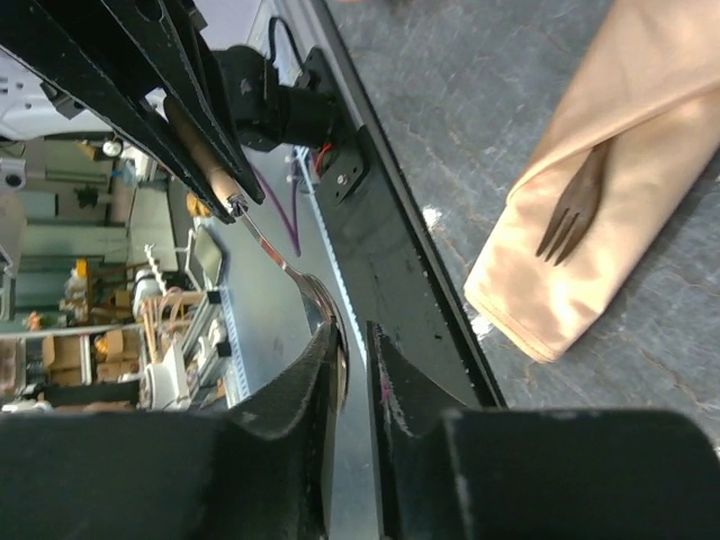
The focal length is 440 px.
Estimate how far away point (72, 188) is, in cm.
494.8
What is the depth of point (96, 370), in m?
3.335
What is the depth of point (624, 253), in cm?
23.9
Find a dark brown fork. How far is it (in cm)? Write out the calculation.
Pixel: (576, 208)
Endpoints: (562, 192), (596, 209)
Apparent size = sqrt((596 - 562)**2 + (209 - 192)**2) = 38 px
Real size ~ 2.2 cm
Distance = focal length * real size / apparent size = 440 * 2.2 / 38 = 25.5 cm
